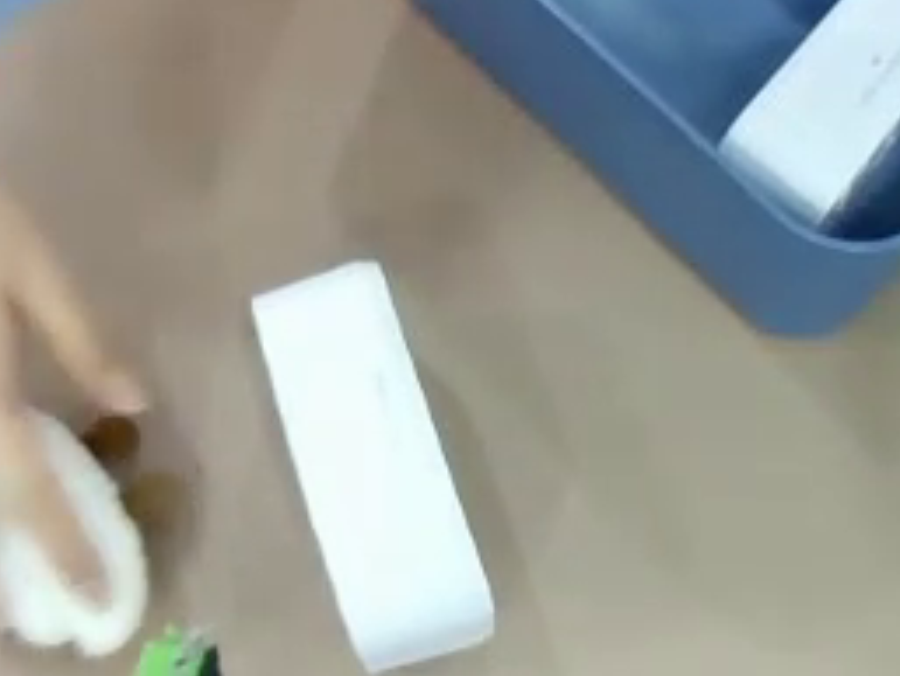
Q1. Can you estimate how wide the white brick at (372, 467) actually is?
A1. About 4.8 centimeters

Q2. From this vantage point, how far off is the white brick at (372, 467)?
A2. About 40.9 centimeters

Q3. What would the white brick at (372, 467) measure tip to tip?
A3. About 13.6 centimeters

